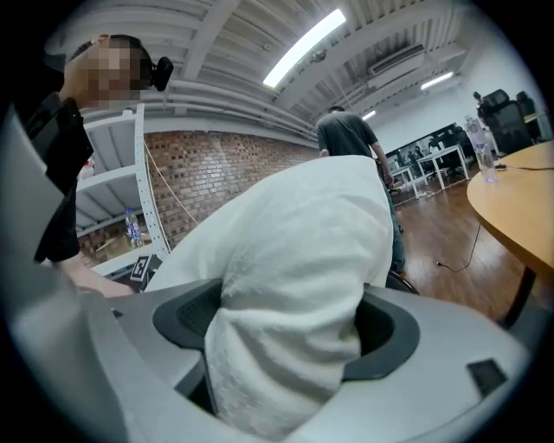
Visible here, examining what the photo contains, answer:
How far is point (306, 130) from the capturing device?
2804 millimetres

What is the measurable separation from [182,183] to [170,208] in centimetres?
28.5

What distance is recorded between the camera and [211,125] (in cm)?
152.3

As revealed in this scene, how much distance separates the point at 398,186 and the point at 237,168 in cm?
464.9

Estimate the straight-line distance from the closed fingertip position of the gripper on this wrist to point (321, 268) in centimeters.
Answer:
6.0

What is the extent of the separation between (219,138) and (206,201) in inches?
38.93

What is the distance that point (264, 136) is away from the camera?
2208mm

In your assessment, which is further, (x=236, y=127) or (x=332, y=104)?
(x=332, y=104)

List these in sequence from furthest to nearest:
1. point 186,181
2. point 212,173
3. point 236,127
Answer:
1. point 236,127
2. point 212,173
3. point 186,181

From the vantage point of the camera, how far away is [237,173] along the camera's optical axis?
5.307ft

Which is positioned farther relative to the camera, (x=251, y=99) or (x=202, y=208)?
(x=251, y=99)

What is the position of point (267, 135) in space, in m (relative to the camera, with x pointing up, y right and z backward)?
(1.589, -0.219, -2.267)

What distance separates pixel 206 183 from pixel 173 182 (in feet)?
1.137

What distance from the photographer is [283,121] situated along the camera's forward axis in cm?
217.0

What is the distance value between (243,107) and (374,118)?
3.844 meters

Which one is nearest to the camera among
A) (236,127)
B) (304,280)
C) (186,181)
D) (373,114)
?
(304,280)

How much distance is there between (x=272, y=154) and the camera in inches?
86.74

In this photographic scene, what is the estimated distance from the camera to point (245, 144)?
6.071 feet

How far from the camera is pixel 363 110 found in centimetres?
263.0

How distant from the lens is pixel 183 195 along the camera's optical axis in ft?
3.689

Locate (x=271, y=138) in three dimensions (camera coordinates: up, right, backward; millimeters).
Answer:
(1545, -138, -2325)

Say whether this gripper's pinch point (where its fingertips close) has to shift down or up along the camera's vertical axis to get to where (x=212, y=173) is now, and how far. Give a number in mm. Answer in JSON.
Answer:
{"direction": "up", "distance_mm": 570}

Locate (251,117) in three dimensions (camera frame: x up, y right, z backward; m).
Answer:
(1.618, -0.433, -1.773)

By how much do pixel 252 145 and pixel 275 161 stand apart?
0.487 meters

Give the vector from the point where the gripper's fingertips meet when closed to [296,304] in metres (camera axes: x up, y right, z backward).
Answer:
(0.011, 0.016, 0.050)

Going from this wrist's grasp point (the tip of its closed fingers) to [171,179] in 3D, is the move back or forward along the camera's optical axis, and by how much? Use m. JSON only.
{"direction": "forward", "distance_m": 0.961}

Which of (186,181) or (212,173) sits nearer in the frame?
(186,181)
